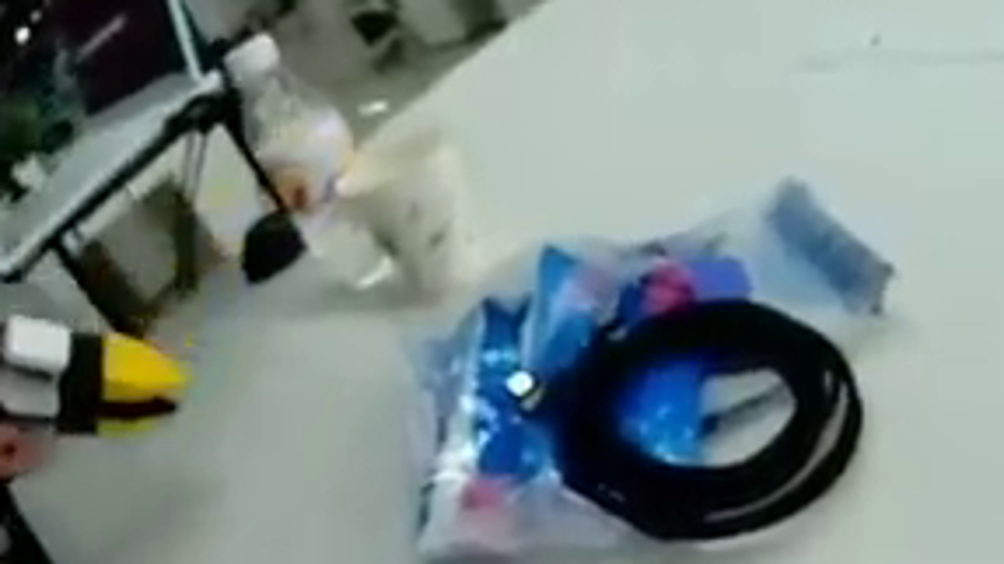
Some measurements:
Measured from the camera, what are the coordinates of the cup along x right, y down, z forward? Please use cm.
=> (-5.3, -7.4, 39.3)
Tell me the x, y and z of the bottle as seen from the camera, in cm, with x right, y down, z forward.
=> (-12.0, -11.6, 42.5)
